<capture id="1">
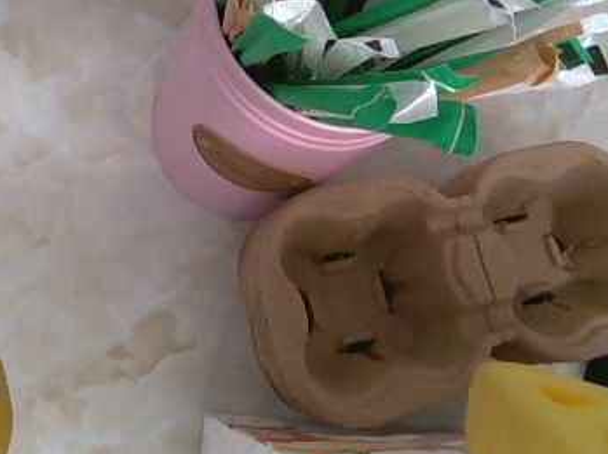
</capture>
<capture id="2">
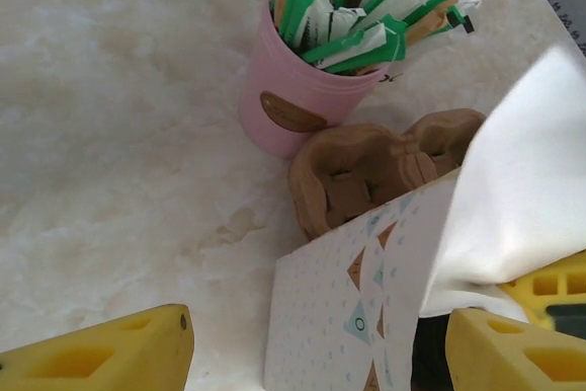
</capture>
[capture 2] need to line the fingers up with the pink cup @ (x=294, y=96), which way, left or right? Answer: left
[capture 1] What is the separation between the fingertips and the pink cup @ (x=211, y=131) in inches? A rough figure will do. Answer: 8
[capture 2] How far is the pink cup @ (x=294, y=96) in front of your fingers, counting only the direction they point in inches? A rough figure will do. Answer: 9
